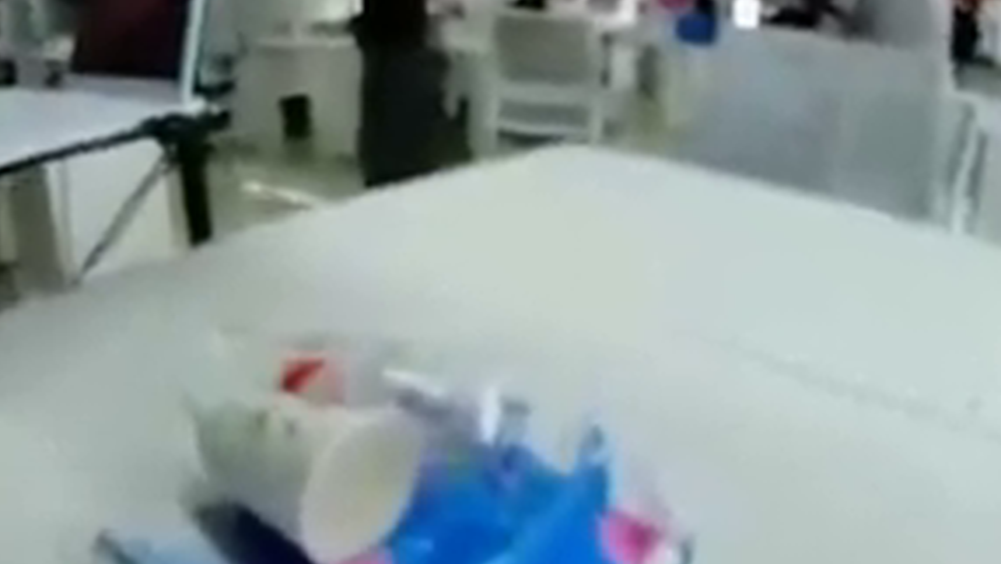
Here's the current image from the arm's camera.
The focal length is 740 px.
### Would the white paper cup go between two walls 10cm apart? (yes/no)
Yes.

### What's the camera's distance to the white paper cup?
~28.9cm.

